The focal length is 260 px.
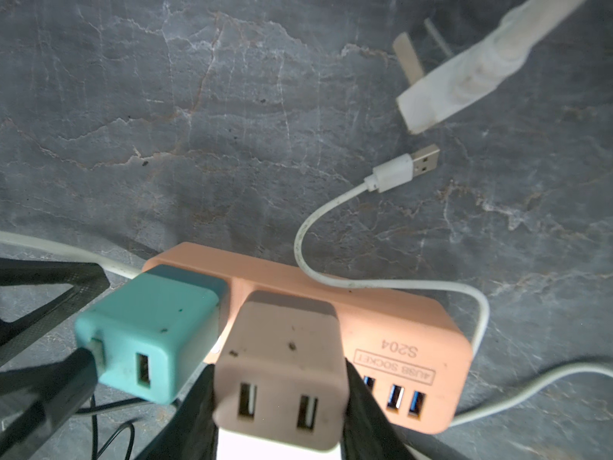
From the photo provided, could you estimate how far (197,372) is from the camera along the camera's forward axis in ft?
0.494

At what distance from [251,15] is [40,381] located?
16.7cm

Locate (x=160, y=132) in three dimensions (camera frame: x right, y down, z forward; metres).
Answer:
(-0.087, -0.054, 0.144)

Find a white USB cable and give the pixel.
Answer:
(399, 171)

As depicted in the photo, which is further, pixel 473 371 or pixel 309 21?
pixel 473 371

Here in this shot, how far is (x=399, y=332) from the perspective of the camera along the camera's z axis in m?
0.111

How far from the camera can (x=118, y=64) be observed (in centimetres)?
13.9

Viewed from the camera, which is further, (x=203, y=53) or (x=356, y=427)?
(x=203, y=53)

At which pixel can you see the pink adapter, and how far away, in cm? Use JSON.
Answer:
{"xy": [284, 358], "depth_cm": 7.6}

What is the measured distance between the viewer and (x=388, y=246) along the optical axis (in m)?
0.142

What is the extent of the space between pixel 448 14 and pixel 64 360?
0.649 feet

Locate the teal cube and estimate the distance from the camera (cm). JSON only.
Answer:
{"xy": [152, 331], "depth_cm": 8.3}

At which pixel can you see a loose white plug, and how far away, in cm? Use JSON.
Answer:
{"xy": [431, 91], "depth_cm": 9.4}

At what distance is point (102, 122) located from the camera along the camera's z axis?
147 millimetres

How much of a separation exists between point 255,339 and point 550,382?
15.8 cm

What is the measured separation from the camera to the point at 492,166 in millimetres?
130

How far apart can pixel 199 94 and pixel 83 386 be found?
0.135 m

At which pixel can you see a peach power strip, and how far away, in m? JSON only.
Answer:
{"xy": [395, 331], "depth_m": 0.111}

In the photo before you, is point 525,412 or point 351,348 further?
point 525,412

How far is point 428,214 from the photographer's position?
0.137 metres

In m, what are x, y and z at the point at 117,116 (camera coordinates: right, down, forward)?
(-0.116, -0.065, 0.145)

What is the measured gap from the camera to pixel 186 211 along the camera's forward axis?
5.93 inches
